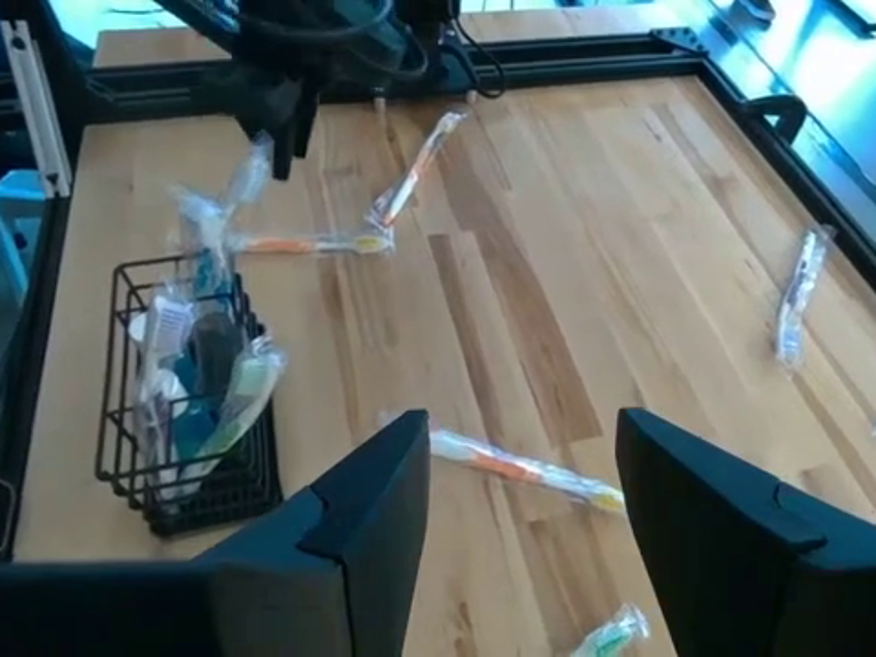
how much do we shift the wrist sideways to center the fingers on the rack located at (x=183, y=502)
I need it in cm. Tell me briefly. 20 cm left, roughly.
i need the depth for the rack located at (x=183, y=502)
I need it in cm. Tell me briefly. Maybe 37 cm.
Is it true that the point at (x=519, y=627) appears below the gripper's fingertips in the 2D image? Yes.
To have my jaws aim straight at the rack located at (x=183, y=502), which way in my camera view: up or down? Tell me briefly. Down in the wrist-cam view.
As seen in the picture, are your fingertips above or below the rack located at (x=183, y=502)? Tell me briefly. In the picture, the fingertips are above the rack located at (x=183, y=502).
